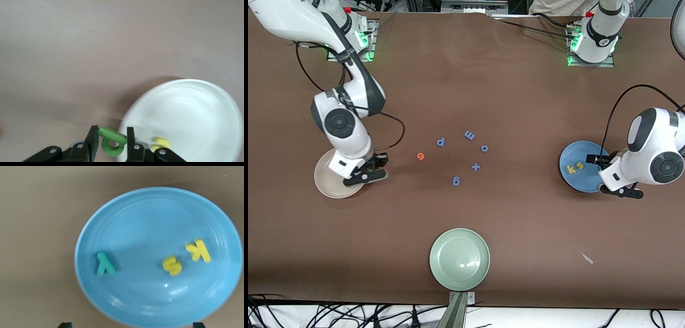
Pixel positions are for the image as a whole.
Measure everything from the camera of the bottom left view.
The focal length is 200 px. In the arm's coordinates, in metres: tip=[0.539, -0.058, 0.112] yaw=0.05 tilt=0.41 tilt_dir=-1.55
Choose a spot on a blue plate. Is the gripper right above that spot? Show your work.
Blue plate: at (149, 221)
Where the gripper would land: (138, 258)
Error right in the picture ≈ 0.015 m
Error up in the picture ≈ 0.048 m
Picture right, in the arm's axes = (cos(yaw), sin(yaw)) = (cos(0.05), sin(0.05)) = (0.999, 0.050)
Picture up, in the arm's axes = (-sin(yaw), cos(yaw)) = (-0.050, 0.999)
Move = error right × picture right + error up × picture up = 0.015 × (0.999, 0.050) + 0.048 × (-0.050, 0.999) = (0.013, 0.049) m
New position = tip + move = (0.539, -0.058) + (0.013, 0.049) = (0.552, -0.009) m
Distance to move = √(0.013² + 0.049²) = 0.051 m
Lined up (within 0.02 m)? 0.051 ≥ 0.02, so no
